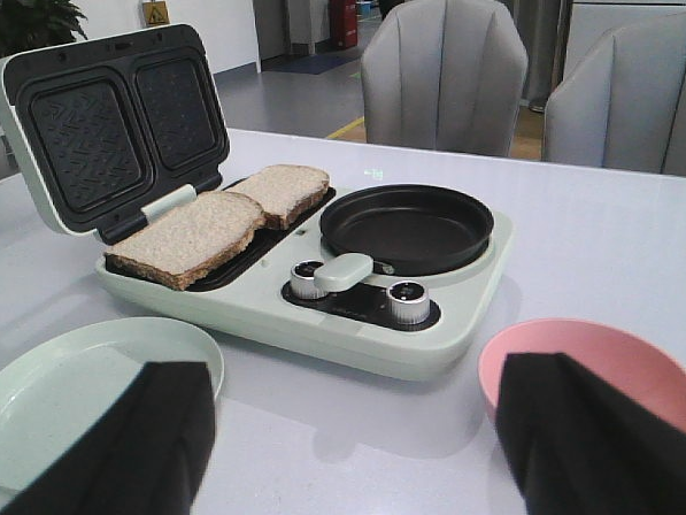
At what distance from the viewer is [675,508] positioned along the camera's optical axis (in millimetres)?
66

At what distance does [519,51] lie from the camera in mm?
1598

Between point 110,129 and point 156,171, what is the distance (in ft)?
0.220

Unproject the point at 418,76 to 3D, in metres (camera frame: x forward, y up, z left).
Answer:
(1.767, 0.568, -0.238)

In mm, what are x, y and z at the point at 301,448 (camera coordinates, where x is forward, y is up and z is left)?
(400, -133, 29)

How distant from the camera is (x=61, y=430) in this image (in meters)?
0.419

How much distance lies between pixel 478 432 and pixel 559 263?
0.265m

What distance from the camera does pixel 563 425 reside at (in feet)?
0.276

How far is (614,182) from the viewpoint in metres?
0.787

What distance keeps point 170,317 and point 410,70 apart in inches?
56.99

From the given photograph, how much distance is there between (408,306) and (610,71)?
102.4cm

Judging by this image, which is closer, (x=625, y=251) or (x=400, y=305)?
(x=400, y=305)

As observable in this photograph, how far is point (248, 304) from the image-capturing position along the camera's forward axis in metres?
0.455

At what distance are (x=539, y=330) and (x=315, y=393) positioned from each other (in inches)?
6.93

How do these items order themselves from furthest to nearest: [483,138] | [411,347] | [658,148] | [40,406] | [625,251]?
[483,138]
[658,148]
[625,251]
[40,406]
[411,347]

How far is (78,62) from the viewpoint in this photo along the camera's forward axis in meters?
0.519

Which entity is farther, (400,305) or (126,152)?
(126,152)

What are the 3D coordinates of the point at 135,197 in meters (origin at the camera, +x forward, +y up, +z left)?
(0.586, 0.062, 0.215)

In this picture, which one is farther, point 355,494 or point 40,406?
point 40,406

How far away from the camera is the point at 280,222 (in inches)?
22.27

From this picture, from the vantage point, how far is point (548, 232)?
0.664 m

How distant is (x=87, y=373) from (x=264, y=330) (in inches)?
6.09

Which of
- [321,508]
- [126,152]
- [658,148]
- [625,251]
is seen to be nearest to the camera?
[321,508]
